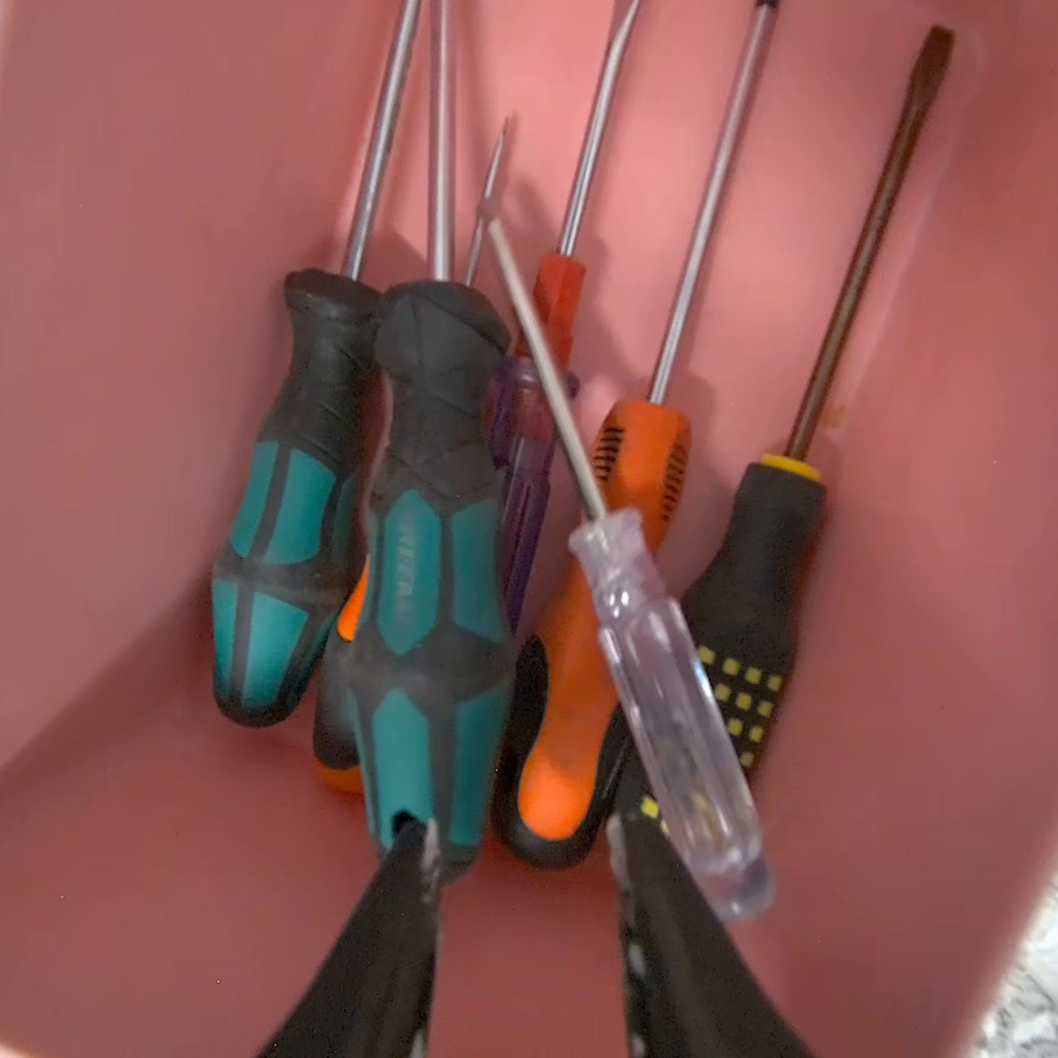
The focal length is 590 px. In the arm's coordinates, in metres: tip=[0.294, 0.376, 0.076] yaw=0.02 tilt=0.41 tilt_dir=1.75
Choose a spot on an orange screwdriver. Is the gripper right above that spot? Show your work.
Orange screwdriver: at (566, 733)
Spot straight below the gripper: (528, 750)
Offset right in the image ≈ 0.008 m
Offset up in the image ≈ 0.004 m
Image right, in the arm's axes = (cos(yaw), sin(yaw)) = (cos(0.02), sin(0.02)) = (1.000, 0.020)
Image up, in the arm's axes = (-sin(yaw), cos(yaw)) = (-0.020, 1.000)
Move = offset right × image right + offset up × image up = 0.008 × (1.000, 0.020) + 0.004 × (-0.020, 1.000) = (0.008, 0.004) m
New position = tip + move = (0.294, 0.376) + (0.008, 0.004) = (0.302, 0.380) m
Length of the move = √(0.008² + 0.004²) = 0.009 m
Lined up (within 0.02 m)? 0.009 < 0.02, so yes
